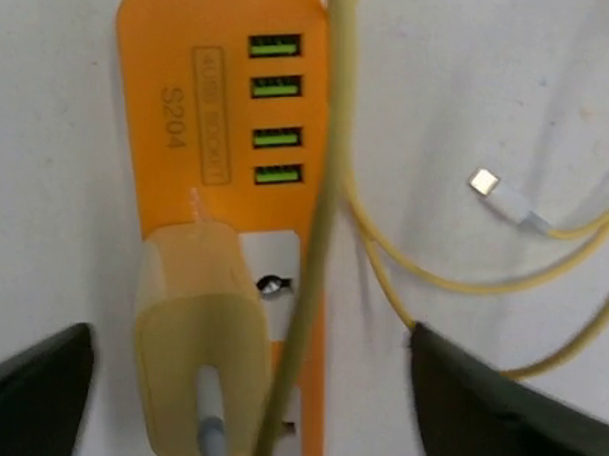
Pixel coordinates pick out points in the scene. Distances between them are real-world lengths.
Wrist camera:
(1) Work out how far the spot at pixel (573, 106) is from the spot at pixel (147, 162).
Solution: around 0.136 meters
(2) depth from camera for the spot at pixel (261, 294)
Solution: around 0.167 meters
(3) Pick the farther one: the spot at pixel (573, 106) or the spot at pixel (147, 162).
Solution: the spot at pixel (573, 106)
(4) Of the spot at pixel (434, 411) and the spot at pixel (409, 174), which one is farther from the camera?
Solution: the spot at pixel (409, 174)
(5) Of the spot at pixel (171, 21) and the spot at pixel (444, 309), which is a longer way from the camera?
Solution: the spot at pixel (444, 309)
